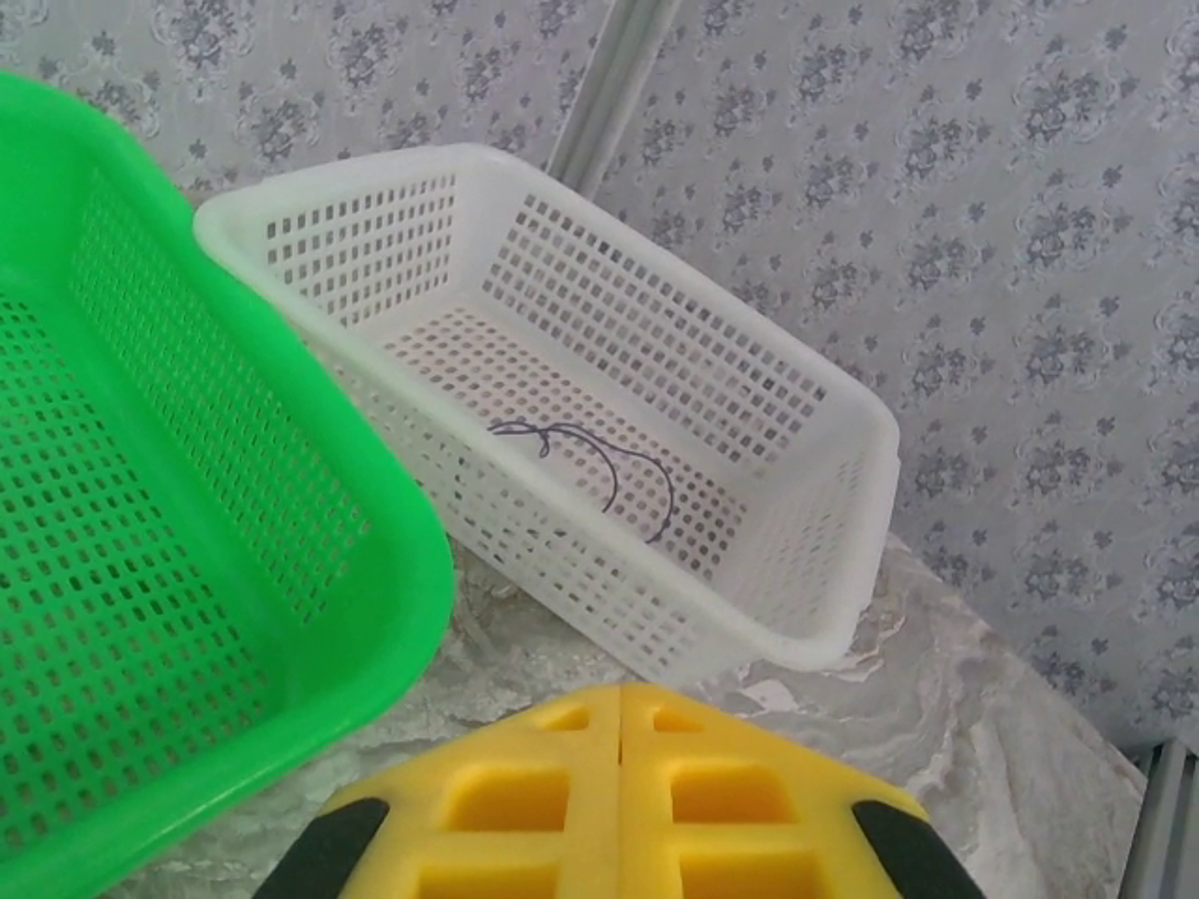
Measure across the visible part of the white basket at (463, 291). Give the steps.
Actual size: about 34.7 cm
Edges: (264, 182), (861, 609)
Size in the image = sqrt((861 - 264)^2 + (609 - 182)^2) = 734 px
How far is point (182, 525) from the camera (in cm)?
32.4
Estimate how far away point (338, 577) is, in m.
0.285
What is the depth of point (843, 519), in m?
0.385
